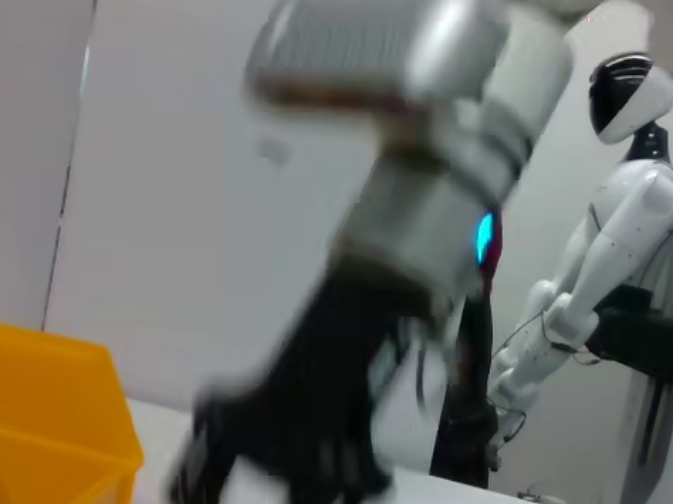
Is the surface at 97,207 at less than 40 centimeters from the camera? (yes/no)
No
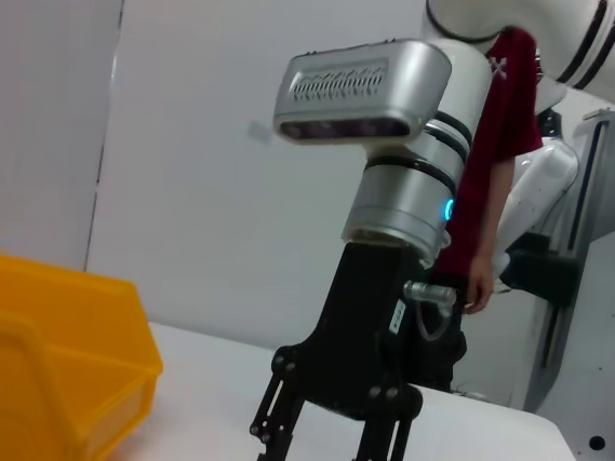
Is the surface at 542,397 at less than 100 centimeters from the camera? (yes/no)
No
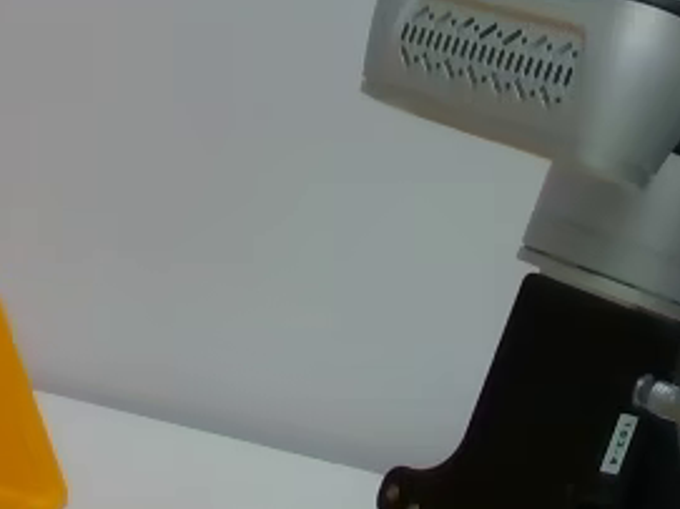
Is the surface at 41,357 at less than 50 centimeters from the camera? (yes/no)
No
